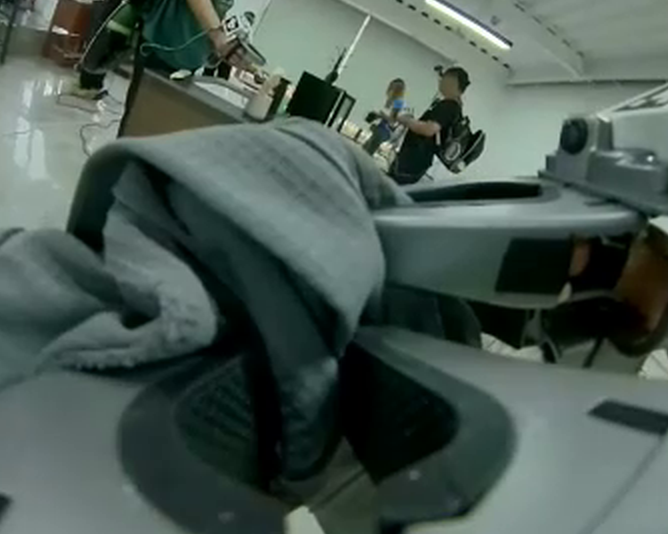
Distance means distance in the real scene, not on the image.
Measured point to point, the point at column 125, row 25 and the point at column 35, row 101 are 1.40 metres apart.
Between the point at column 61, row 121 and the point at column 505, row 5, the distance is 4.27 metres.
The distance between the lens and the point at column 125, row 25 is 0.79 metres.
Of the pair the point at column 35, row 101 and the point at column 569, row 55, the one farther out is the point at column 569, row 55.
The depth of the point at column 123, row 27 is 0.79 metres.
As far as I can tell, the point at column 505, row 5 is 2.19 metres from the camera.
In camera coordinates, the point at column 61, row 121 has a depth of 1.39 metres.
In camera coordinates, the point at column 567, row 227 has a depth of 0.09 metres.
